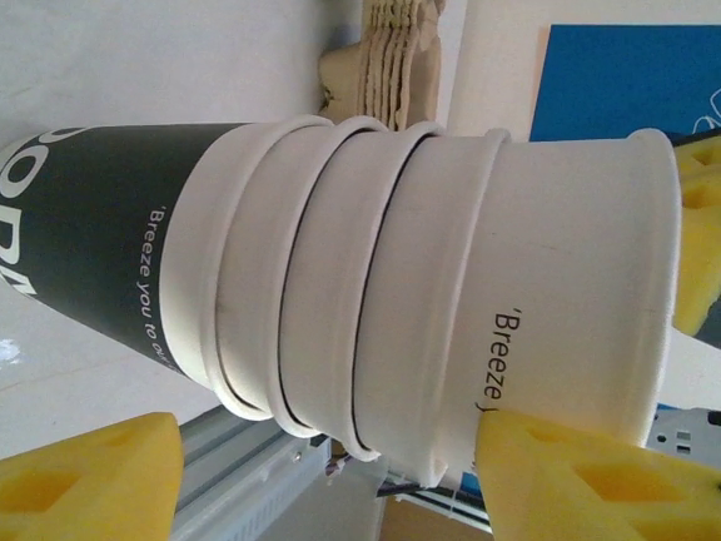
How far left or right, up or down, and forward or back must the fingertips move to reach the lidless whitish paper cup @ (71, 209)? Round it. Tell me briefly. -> The move is 0.07 m to the left, 0.03 m up and 0.05 m forward.
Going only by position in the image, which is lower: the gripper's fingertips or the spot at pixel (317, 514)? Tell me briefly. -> The spot at pixel (317, 514) is lower in the image.
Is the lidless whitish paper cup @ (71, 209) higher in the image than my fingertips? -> Yes.
